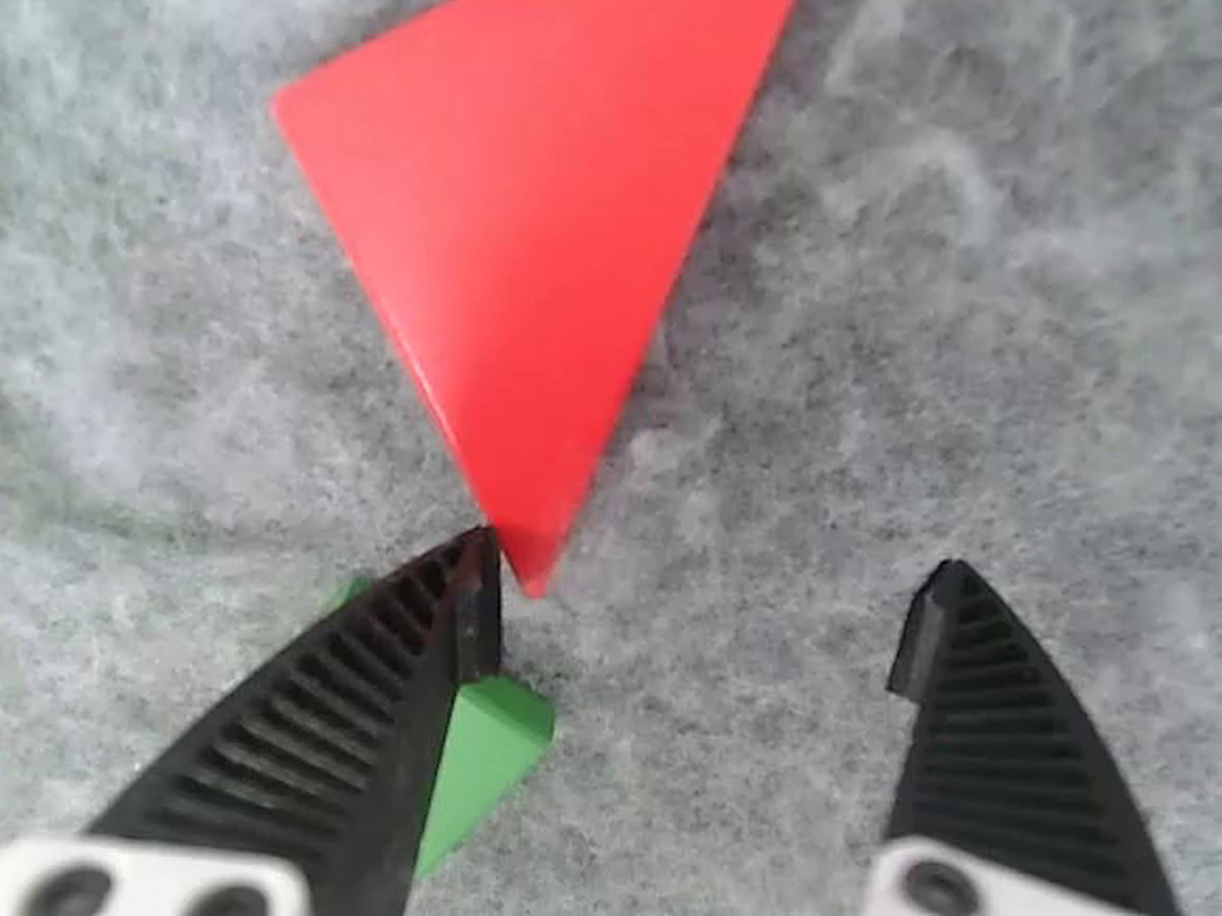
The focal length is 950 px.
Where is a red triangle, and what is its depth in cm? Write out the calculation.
Position in the image: (511, 157)
Endpoints: (292, 84), (685, 250)
Size in pixels = sqrt((685 - 292)^2 + (250 - 84)^2) = 427 px
Real size: about 4.7 cm
Distance = focal length * real size / size in pixels = 950 * 4.7 / 427 = 10.5 cm
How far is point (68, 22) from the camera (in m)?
0.111
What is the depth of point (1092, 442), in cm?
12.7
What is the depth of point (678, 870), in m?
0.152
